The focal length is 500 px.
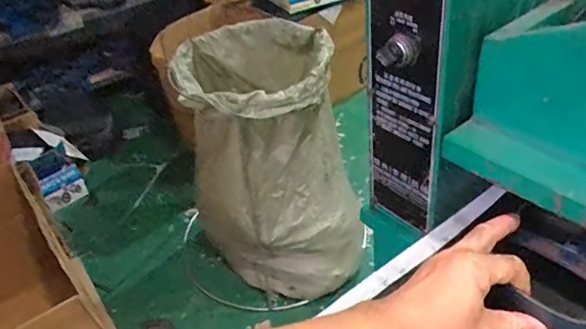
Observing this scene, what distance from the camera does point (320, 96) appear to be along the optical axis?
1.597m

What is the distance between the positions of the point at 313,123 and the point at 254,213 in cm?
35.7

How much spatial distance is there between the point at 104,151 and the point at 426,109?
7.291 ft

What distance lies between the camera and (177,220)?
6.502 feet

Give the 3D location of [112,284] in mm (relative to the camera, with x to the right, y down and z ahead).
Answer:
(-681, 455, 1896)

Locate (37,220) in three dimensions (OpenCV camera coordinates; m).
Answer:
(-0.813, 0.179, 1.595)

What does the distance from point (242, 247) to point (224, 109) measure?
523 mm

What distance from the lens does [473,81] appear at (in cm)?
47.9

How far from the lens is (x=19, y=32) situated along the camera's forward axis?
2260 mm

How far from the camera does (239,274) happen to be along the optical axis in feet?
5.593

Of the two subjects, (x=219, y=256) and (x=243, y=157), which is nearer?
(x=243, y=157)

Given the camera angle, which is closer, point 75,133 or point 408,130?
point 408,130

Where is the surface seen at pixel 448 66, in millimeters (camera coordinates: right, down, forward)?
(142, -89, 459)

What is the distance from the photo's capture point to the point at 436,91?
47.1 centimetres

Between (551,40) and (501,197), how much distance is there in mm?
204

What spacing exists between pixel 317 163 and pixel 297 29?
463 mm

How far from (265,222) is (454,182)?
1045 mm

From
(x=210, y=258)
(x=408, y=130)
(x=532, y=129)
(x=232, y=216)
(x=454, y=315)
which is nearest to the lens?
(x=454, y=315)

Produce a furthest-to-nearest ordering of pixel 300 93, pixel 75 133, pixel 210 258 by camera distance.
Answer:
pixel 75 133
pixel 210 258
pixel 300 93

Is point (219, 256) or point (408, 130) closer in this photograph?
point (408, 130)

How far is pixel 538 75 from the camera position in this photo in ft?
1.399

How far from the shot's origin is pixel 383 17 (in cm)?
48.8

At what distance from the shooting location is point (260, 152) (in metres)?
1.537
